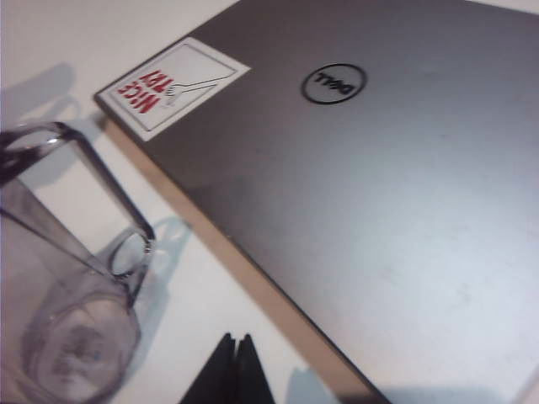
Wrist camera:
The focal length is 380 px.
Would nudging the laptop a little to the right in the camera's view make the gap between the laptop and the gripper smaller or larger?
(1) larger (2) smaller
(1)
If the image were rotated a full 360 degrees, which side would the laptop be on, right or left?
(1) right (2) left
(1)
